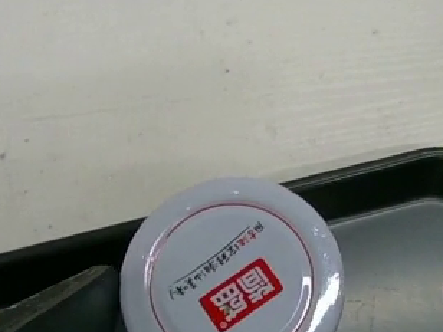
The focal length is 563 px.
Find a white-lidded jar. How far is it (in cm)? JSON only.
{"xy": [231, 289], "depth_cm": 15.1}
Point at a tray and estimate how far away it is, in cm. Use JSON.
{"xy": [425, 161], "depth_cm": 24.4}
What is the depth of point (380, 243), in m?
0.254
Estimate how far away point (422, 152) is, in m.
0.243
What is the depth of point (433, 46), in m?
0.288
